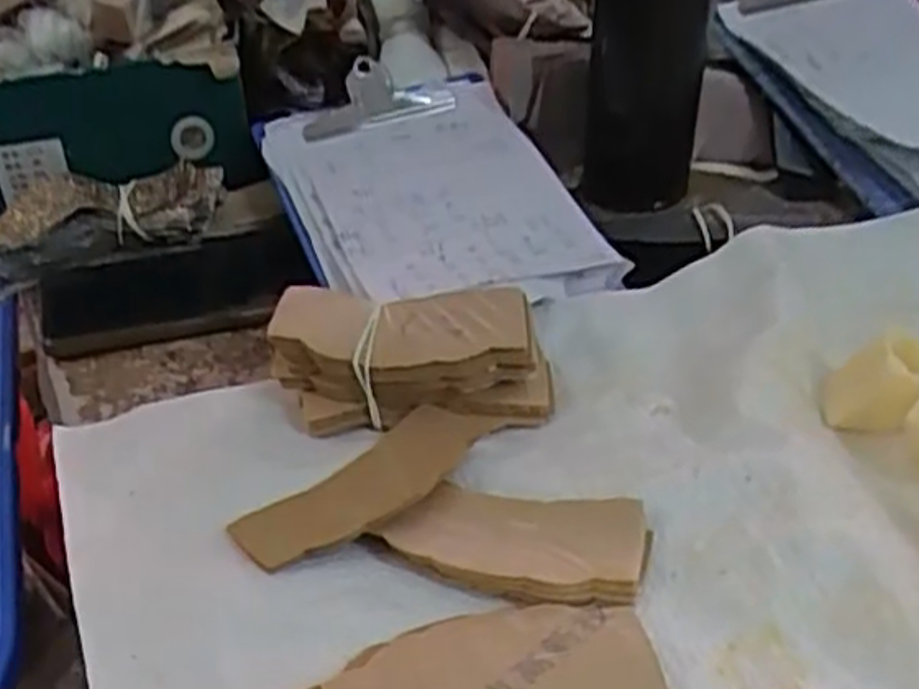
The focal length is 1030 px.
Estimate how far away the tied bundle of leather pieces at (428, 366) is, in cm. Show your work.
Edge pixels: (271, 367), (542, 353)
True span ≈ 12.4 cm
Span in pixels = √((542 - 271)² + (367 - 353)²) = 271 px
Depth = focal length · true span / span in pixels = 1030 · 12.4 / 271 = 47.1 cm
